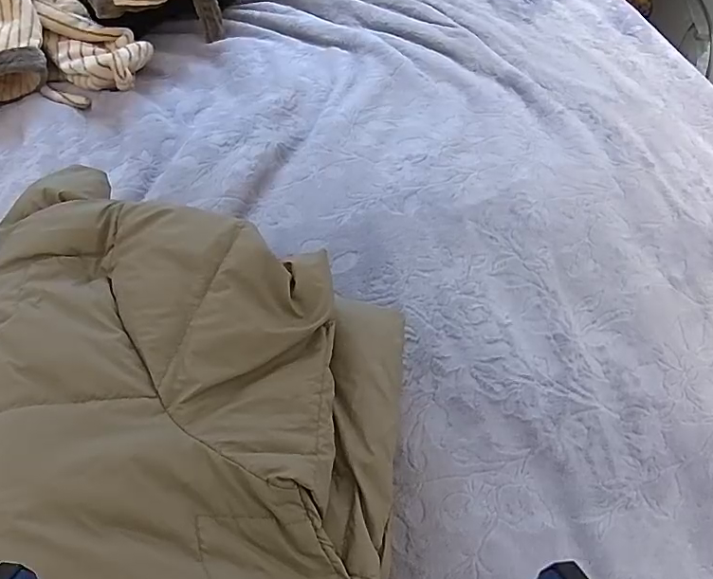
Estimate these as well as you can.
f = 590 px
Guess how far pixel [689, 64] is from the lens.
74.2 centimeters
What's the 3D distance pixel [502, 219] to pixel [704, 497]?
29.8 centimeters
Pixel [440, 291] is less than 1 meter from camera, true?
yep
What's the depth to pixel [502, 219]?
53.1 centimeters
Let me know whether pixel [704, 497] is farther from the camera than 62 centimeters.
nope
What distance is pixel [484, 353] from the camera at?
44.0 centimeters
